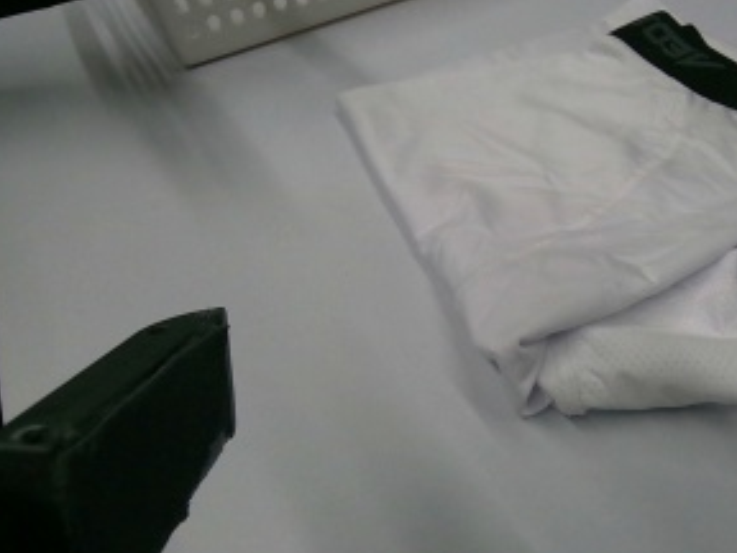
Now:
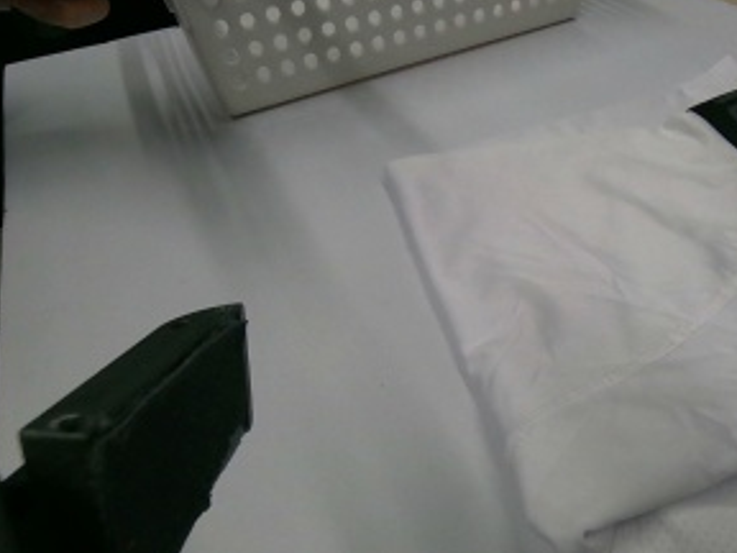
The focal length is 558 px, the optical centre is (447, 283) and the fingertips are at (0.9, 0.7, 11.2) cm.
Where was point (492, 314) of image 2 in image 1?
[439, 206]
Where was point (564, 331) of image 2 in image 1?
[502, 213]
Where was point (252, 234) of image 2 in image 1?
[211, 166]
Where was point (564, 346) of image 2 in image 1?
[502, 224]
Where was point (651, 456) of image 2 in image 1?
[573, 288]
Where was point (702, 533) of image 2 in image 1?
[616, 340]
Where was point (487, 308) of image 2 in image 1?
[435, 202]
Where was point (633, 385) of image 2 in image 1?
[560, 245]
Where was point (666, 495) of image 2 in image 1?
[586, 312]
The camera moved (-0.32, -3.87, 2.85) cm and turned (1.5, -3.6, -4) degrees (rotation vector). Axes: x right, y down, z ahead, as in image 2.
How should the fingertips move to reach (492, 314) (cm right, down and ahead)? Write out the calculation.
Same point in image 1: (439, 206)
Lens distortion: small
With the camera's turn undone = (439, 206) rotated by (-1.5, 3.6, 4) degrees = (479, 222)
Shift in y = 222 − 314 = -92 px
Pixels from centre = 222 − 283 = -61 px
Depth = (focal length × move down − pixels from centre × move ahead) / shift = (558 × (-3.87) − (-61) × 2.85) / (-92) = (-2159.46 − (-173.85)) / (-92) = -1985.61 / (-92) = 21.6 cm
Right of the camera = (x − centre x) × depth / focal length = (492 − 447) × 21.6 / 558 = 1.7 cm
Down from the camera = (y − centre y) × depth / focal length = (314 − 283) × 21.6 / 558 = 1.2 cm
From the fingertips = (right, down, depth) − fingertips = (1.7, 1.2, 21.6) − (0.9, 0.7, 11.2) = (0.8, 0.5, 10.4) cm
Would the fingertips close on that exact spot? no
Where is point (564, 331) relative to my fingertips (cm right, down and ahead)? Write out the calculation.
Same point in image 1: (502, 213)
Lens distortion: small
With the camera's turn undone = (502, 213) rotated by (-1.5, 3.6, 4) degrees = (542, 233)
Shift in y = 233 − 331 = -98 px
Pixels from centre = 233 − 283 = -50 px
Depth = (focal length × move down − pixels from centre × move ahead) / shift = (558 × (-3.87) − (-50) × 2.85) / (-98) = (-2159.46 − (-142.5)) / (-98) = -2016.96 / (-98) = 20.6 cm
Right of the camera = (x − centre x) × depth / focal length = (564 − 447) × 20.6 / 558 = 4.3 cm
Down from the camera = (y − centre y) × depth / focal length = (331 − 283) × 20.6 / 558 = 1.8 cm
From the fingertips = (right, down, depth) − fingertips = (4.3, 1.8, 20.6) − (0.9, 0.7, 11.2) = (3.4, 1.1, 9.4) cm
Would the fingertips close on that exact spot? no
